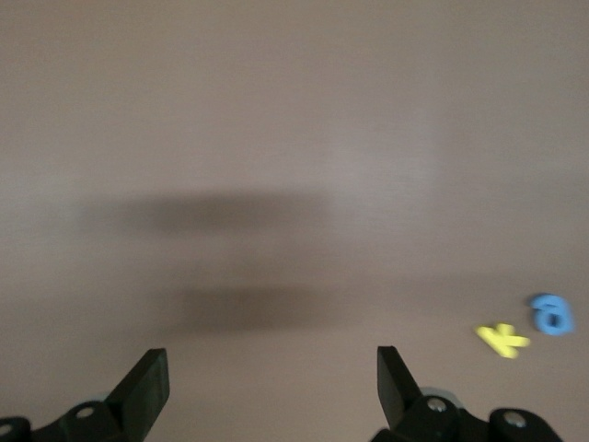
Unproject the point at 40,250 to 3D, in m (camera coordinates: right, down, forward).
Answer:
(-0.207, 0.023, 0.285)

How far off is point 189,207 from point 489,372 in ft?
0.920

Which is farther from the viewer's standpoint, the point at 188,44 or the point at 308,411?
the point at 308,411

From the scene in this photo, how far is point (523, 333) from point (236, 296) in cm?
23.7

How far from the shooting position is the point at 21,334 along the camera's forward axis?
29.0 cm

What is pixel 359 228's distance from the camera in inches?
11.19

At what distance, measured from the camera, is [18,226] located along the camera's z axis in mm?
284

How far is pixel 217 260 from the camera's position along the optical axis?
0.938 feet

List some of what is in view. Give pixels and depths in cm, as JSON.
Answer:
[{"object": "small chunky blue letter", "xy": [551, 312], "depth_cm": 28.3}]

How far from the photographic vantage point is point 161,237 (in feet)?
0.934

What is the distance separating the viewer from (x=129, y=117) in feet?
0.913

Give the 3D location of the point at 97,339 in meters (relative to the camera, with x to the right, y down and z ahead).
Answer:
(-0.164, 0.096, 0.290)

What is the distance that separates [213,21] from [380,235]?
0.693ft

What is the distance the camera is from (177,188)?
282 mm

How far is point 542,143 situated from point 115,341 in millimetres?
380

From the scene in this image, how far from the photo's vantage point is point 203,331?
290 millimetres
